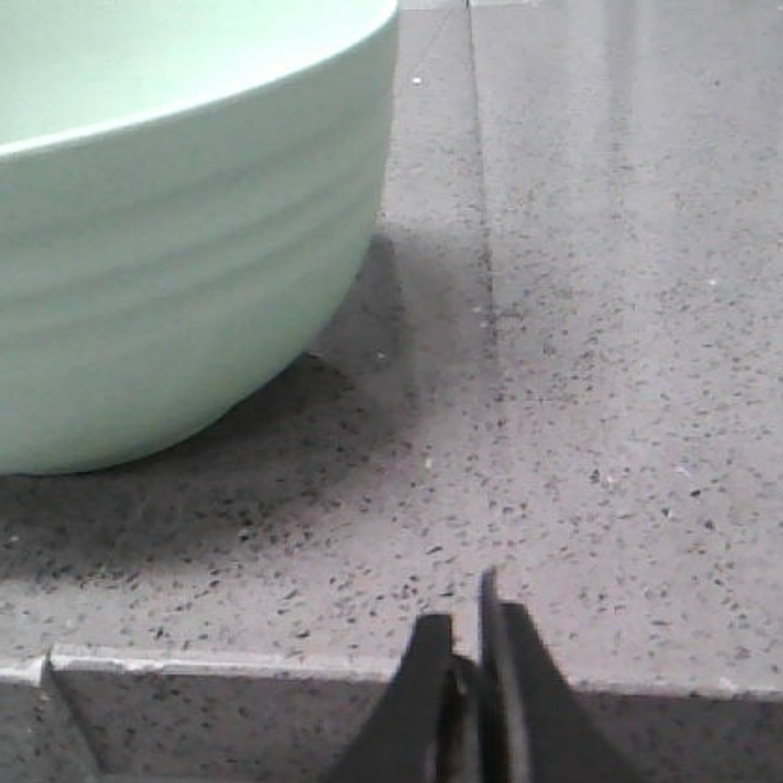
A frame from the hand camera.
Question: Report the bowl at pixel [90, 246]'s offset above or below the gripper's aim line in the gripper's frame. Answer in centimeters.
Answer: 4.3 up

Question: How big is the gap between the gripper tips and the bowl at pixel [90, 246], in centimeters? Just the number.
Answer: 10.4

